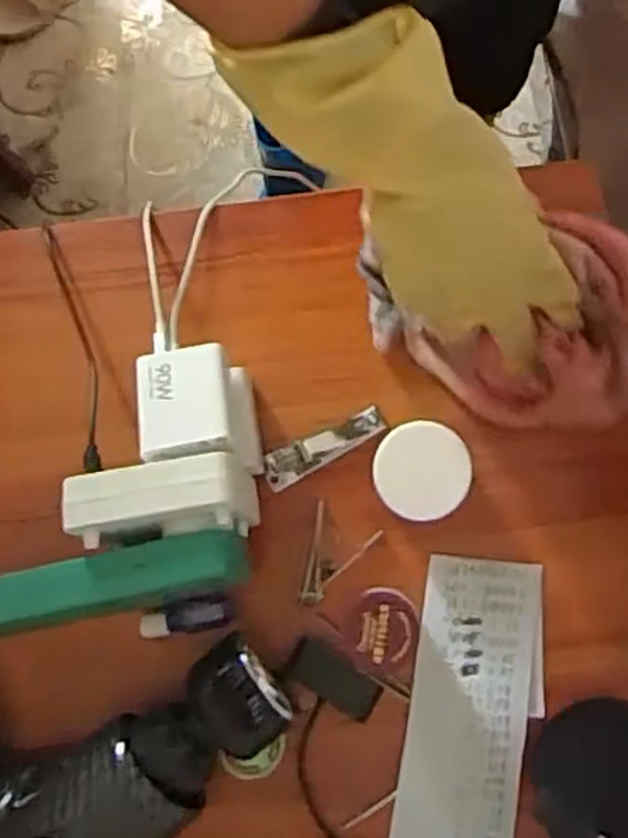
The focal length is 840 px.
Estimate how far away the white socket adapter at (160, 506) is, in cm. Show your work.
Opposite edges: (61, 509), (257, 490)
Actual size ~ 10.1 cm
Size in the image = sqrt((257 - 61)**2 + (509 - 490)**2) = 197 px
Depth = focal length * actual size / size in the image = 840 * 10.1 / 197 = 43.1 cm
